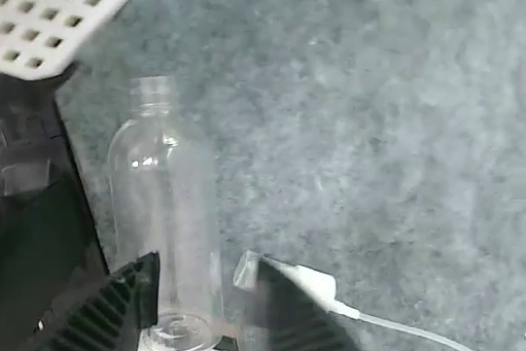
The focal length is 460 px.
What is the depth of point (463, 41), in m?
0.197
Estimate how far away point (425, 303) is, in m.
0.224
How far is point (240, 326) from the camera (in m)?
0.226
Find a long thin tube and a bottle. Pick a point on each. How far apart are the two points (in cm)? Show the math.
Long thin tube: pixel (377, 321), depth ≈ 22.6 cm
Bottle: pixel (160, 162), depth ≈ 20.7 cm
Gap in the image plane ≈ 12.8 cm
Depth gap = 22.6 − 20.7 = 1.9 cm
Total distance = √(gap in the image plane² + depth gap²) = √(12.8² + 1.9²) = 12.9 cm
